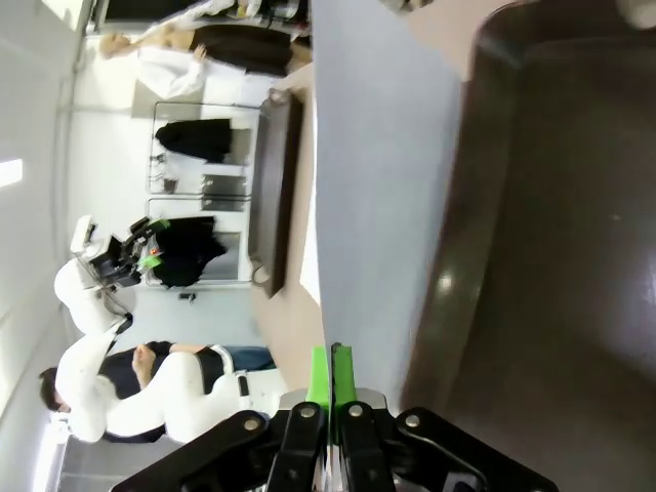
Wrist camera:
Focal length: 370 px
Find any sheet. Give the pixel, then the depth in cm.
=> (x=379, y=185), 15 centimeters
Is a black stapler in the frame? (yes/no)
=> No.
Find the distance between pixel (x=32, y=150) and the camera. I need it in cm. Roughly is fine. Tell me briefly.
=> 271 centimeters, roughly.
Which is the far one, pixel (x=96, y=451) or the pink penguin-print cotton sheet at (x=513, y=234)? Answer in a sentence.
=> I don't see the pink penguin-print cotton sheet anywhere in the frame.
